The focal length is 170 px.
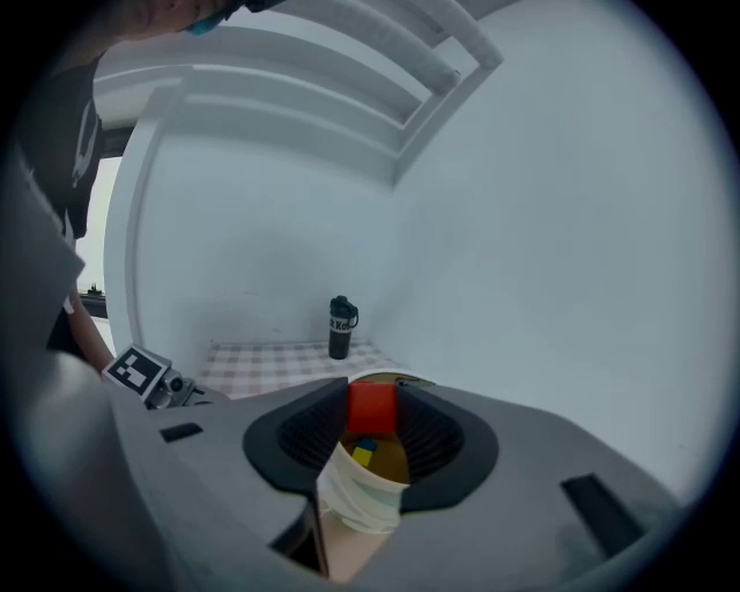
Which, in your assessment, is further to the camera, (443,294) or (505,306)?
(443,294)

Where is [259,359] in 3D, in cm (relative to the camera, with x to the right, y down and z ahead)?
(-35.8, 21.4, 48.4)

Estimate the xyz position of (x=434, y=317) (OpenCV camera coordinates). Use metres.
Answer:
(0.187, 0.074, 0.497)

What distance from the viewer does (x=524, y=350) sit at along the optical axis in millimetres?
284

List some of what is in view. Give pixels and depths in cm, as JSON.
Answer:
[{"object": "yellow block", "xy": [361, 454], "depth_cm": 23.3}]

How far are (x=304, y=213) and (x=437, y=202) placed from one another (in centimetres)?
45.3

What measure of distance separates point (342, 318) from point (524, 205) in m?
0.578

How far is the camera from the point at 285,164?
493 millimetres

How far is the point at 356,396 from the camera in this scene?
106 mm

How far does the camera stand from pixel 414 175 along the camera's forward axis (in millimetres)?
589

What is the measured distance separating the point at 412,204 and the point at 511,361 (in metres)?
0.582

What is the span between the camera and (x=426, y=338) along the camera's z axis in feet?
1.692

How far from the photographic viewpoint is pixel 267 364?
18.43 inches

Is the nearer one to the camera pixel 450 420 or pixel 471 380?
pixel 450 420

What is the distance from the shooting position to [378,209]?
2.277 feet

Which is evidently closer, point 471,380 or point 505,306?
point 505,306

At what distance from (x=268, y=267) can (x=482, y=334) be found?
0.670m

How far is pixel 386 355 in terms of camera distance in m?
0.664
